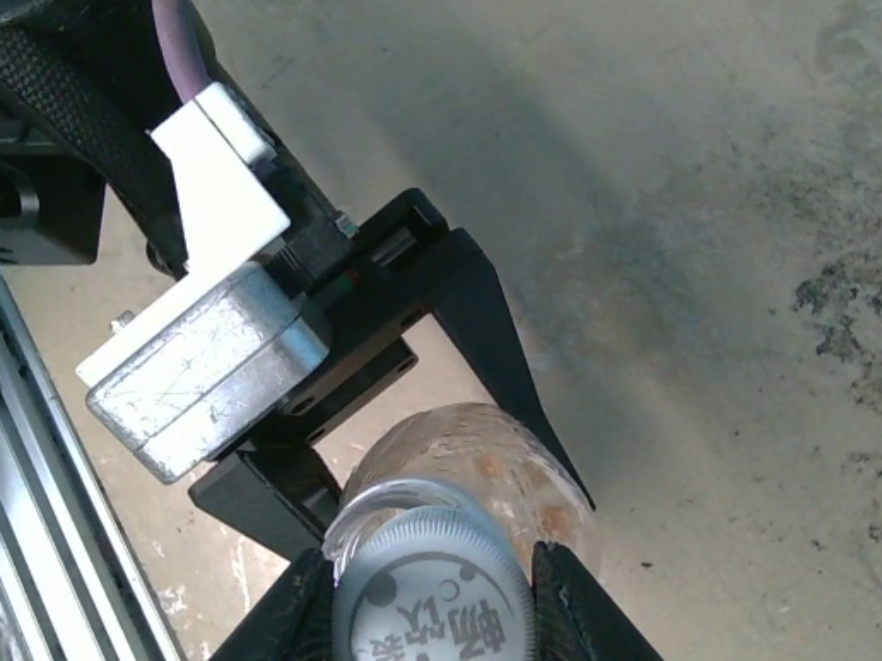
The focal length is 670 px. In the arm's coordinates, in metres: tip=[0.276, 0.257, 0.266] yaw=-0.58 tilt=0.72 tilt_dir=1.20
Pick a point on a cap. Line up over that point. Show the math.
Cap: at (435, 629)
Spot straight below the gripper: (436, 581)
Error right in the image ≈ 0.000 m
Error up in the image ≈ -0.006 m
Image right, in the arm's axes = (cos(yaw), sin(yaw)) = (cos(-0.58), sin(-0.58)) = (0.836, -0.548)
Image up, in the arm's axes = (-sin(yaw), cos(yaw)) = (0.548, 0.836)
Move = error right × image right + error up × image up = 0.000 × (0.836, -0.548) + (-0.006) × (0.548, 0.836) = (-0.003, -0.005) m
Goal = tip + move = (0.276, 0.257) + (-0.003, -0.005) = (0.273, 0.252) m
Distance to move = √((-0.003)² + (-0.005)²) = 0.006 m
Already lined up (within 0.02 m)? 0.006 < 0.02, so yes
